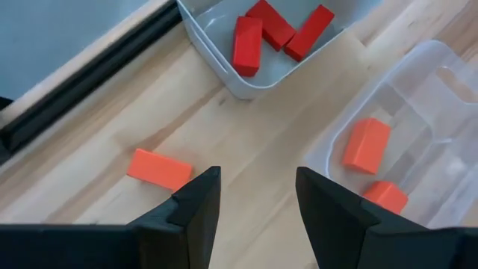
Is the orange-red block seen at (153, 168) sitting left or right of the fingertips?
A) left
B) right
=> A
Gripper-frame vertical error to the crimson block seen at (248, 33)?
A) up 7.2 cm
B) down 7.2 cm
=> A
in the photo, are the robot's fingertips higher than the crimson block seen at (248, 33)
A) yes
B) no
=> B
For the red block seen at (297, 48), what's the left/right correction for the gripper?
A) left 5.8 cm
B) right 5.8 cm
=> B
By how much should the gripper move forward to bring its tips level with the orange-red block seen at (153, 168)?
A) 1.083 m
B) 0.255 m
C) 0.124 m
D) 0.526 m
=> C
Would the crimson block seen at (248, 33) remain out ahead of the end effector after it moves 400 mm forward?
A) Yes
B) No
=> B
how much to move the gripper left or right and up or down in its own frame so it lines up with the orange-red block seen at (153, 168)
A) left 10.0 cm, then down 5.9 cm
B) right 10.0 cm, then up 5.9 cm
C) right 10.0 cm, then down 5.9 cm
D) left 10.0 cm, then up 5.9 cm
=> A
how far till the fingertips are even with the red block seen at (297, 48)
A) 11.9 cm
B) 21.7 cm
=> B
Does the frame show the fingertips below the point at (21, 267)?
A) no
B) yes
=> A
